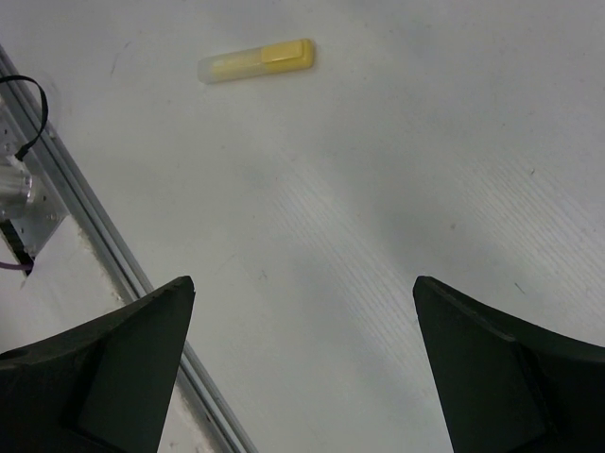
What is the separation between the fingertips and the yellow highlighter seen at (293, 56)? The yellow highlighter is 23.5 centimeters away.
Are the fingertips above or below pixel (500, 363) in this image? In the image, the fingertips are above pixel (500, 363).
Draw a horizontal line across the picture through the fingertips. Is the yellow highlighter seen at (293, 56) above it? Yes.
